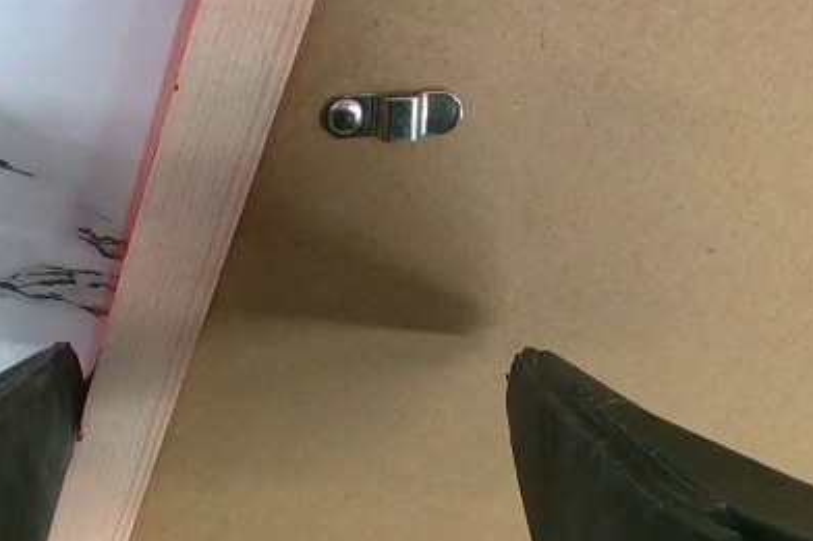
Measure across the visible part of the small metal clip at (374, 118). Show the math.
Actual size ≈ 2.4 cm
Opposite edges: (320, 120), (461, 115)
Size in pixels = sqrt((461 - 320)^2 + (120 - 115)^2) = 141 px
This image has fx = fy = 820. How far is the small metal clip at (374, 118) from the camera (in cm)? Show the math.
Distance = focal length * actual size / size in pixels = 820 * 2.4 / 141 = 14.0 cm
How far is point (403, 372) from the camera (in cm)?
16.8
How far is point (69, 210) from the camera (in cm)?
14.4
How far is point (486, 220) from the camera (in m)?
0.152
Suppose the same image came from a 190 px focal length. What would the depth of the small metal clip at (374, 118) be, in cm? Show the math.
Distance = focal length * actual size / size in pixels = 190 * 2.4 / 141 = 3.2 cm
